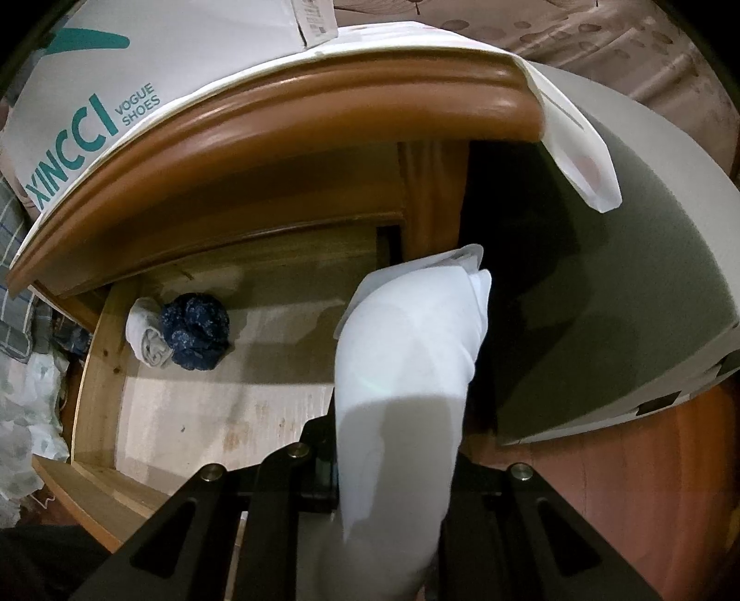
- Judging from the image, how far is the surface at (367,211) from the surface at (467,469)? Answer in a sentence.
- The straight-line distance between the surface at (367,211) and the surface at (467,469) is 12 centimetres.
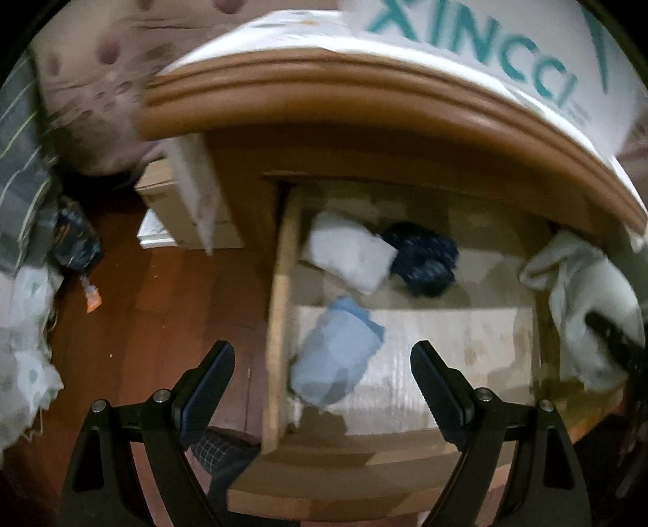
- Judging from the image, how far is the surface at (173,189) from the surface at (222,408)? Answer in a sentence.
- The straight-line distance between the surface at (173,189) and the surface at (222,408) is 44 centimetres.
